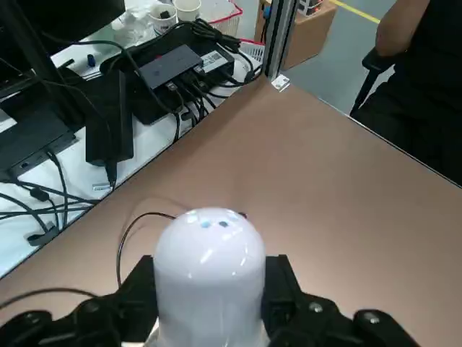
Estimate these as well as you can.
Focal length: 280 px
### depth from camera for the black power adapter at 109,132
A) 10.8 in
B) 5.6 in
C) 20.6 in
C

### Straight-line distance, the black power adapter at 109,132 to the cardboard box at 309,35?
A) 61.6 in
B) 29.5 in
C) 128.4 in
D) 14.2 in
A

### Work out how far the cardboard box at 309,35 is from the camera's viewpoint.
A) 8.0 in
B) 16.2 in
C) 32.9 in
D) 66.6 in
D

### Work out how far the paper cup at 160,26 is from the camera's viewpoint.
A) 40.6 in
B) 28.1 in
B

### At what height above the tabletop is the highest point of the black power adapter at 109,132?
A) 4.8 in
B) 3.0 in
B

